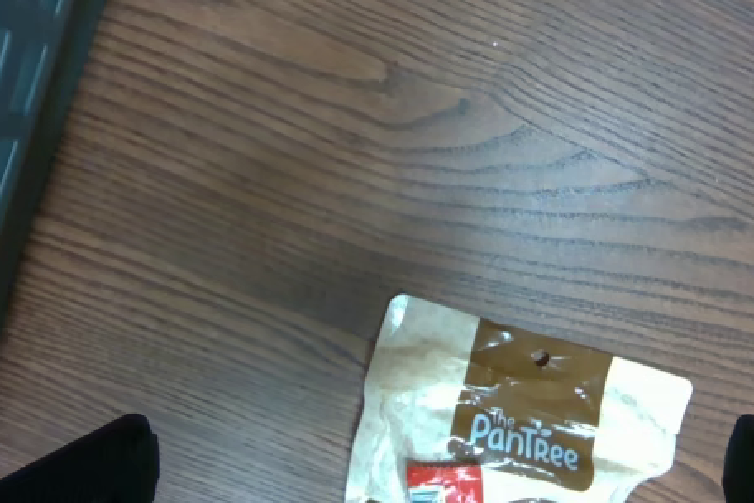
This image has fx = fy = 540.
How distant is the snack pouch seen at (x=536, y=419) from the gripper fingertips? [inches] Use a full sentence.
The snack pouch seen at (x=536, y=419) sits 6.7 inches from the gripper's fingertips.
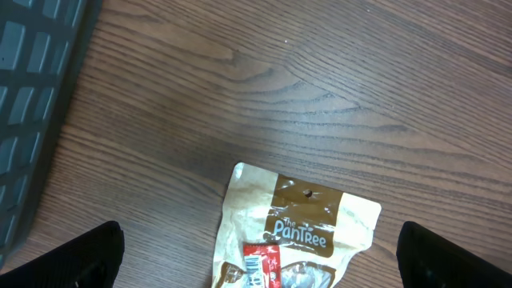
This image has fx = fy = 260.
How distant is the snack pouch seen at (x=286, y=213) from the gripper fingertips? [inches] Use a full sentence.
The snack pouch seen at (x=286, y=213) sits 6.3 inches from the gripper's fingertips.
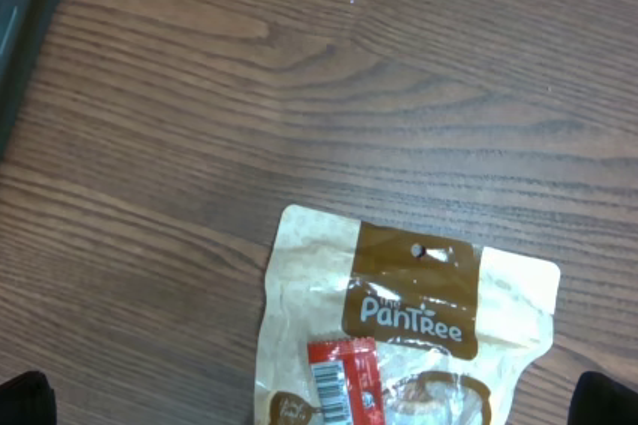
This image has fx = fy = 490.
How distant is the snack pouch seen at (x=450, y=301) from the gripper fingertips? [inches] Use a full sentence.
The snack pouch seen at (x=450, y=301) sits 7.1 inches from the gripper's fingertips.
